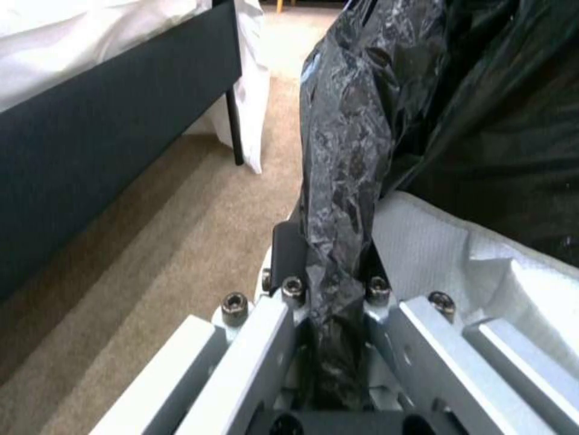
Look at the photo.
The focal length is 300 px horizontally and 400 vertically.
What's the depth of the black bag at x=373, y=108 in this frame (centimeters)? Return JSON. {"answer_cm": 10.2}
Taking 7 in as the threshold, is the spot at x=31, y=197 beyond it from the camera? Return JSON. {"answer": true}
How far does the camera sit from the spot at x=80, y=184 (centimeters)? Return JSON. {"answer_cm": 43.3}
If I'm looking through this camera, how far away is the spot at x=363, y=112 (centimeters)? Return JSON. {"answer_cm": 10.2}
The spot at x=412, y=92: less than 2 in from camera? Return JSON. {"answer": false}
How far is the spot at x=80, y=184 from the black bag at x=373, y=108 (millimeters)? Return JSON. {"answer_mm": 472}
